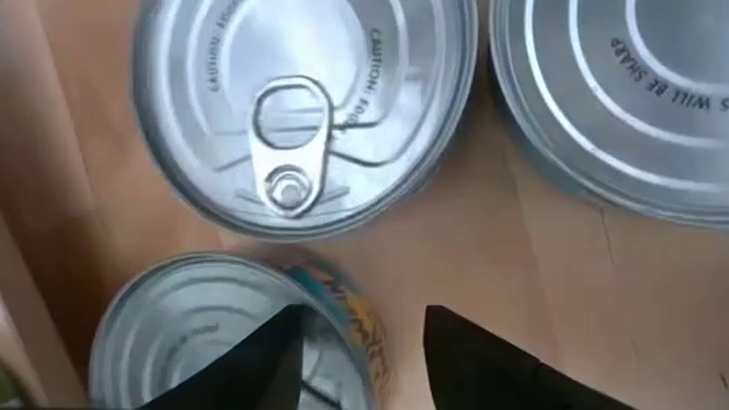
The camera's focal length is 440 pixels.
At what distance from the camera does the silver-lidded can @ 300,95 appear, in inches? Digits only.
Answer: 4.0
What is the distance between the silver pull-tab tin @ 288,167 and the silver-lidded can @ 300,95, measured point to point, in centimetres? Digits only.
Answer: 1.7
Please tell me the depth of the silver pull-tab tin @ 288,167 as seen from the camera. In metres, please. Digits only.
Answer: 0.104
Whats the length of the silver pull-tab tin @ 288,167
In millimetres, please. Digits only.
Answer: 32
